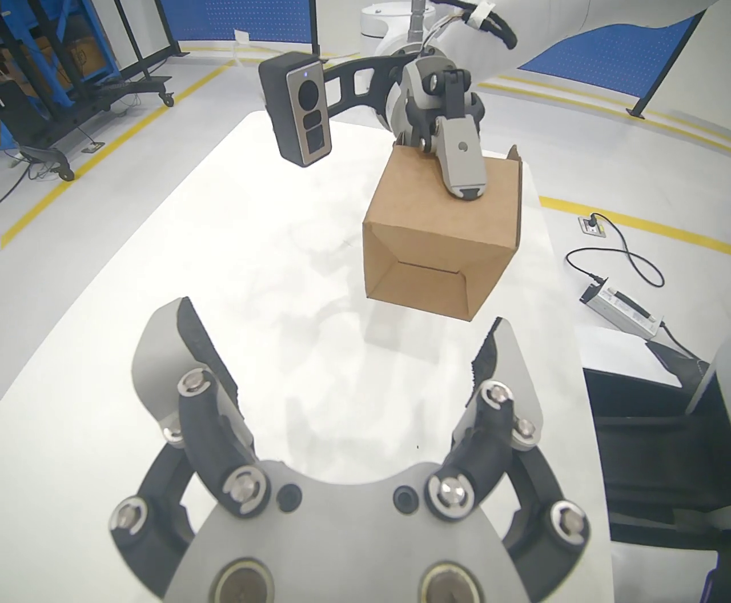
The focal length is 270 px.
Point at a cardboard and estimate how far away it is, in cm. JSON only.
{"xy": [435, 252], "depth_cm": 15.8}
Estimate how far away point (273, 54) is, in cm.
252.7
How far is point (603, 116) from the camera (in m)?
2.076
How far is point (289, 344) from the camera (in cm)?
29.7
